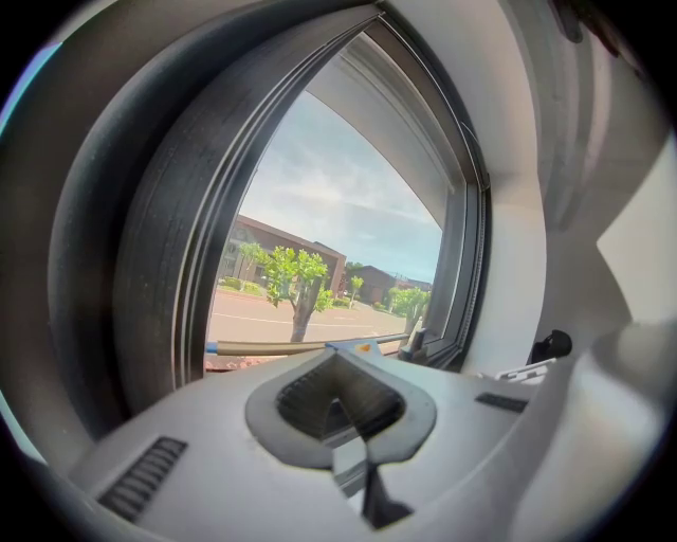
Measured from the camera, point column 347, row 140 is 33.4 centimeters away.
Seen from the camera, point column 270, row 156 lies at a depth of 25.3 centimeters.
The depth of point column 477, row 214 is 56.0 centimeters.
The camera is separated from point column 323, row 130 by 29.7 centimeters.
The z-distance from the camera to point column 424, row 202 is 54.3 centimeters.
In the real scene, point column 316, row 132 and point column 477, row 214 are separated by 74.0 centimeters, point to point.
In this image, the depth of point column 390, row 228 is roughly 46.9 centimeters.
